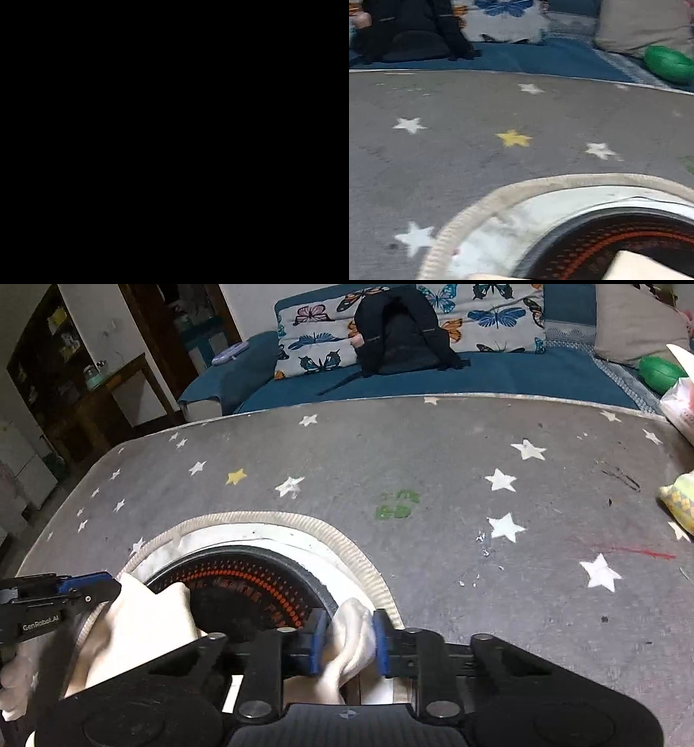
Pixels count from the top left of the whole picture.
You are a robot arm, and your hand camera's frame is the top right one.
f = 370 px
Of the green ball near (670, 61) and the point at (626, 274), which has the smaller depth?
the point at (626, 274)
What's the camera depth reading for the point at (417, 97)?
approximately 12.7 in
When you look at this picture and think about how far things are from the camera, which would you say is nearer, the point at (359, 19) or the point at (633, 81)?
the point at (359, 19)
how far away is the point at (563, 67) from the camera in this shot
approximately 55.3 in
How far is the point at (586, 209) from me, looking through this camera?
approximately 9.5 in
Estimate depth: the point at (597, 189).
approximately 10.2 in
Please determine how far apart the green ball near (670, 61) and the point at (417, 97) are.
approximately 56.0 in
